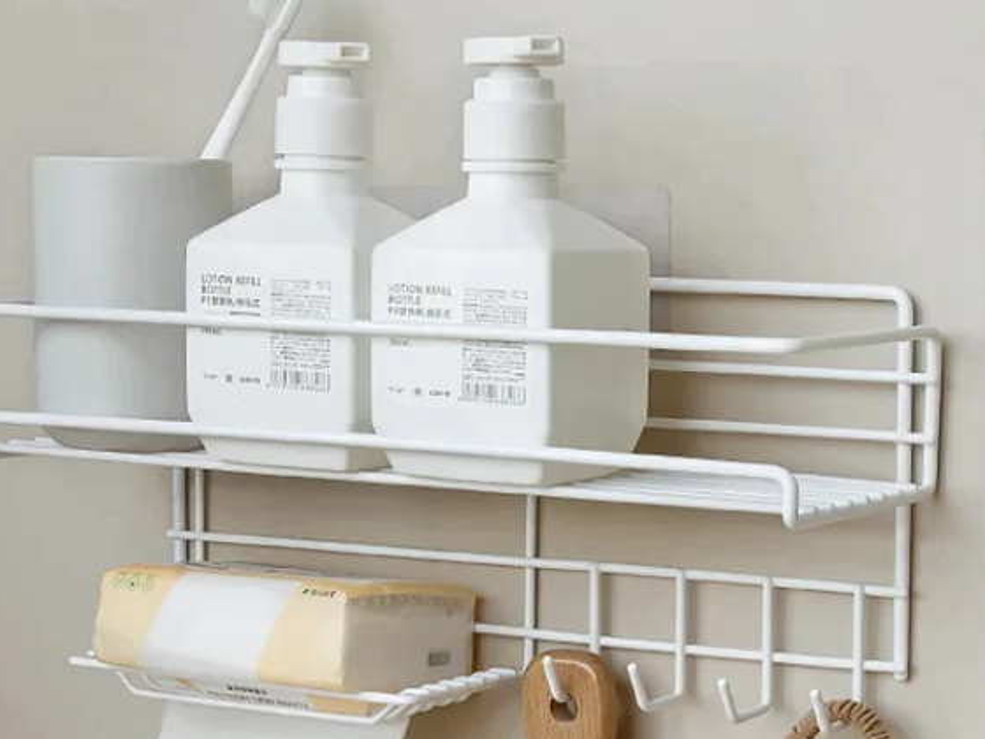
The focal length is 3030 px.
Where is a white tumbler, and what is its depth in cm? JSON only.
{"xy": [118, 270], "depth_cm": 117.5}
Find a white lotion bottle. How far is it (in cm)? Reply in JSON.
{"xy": [514, 291], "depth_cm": 106.9}
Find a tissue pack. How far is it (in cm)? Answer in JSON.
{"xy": [282, 629], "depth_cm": 115.6}
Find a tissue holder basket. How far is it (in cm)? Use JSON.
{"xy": [301, 695], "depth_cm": 116.0}
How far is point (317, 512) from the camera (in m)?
1.244
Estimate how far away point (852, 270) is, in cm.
111.3
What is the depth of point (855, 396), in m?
1.118
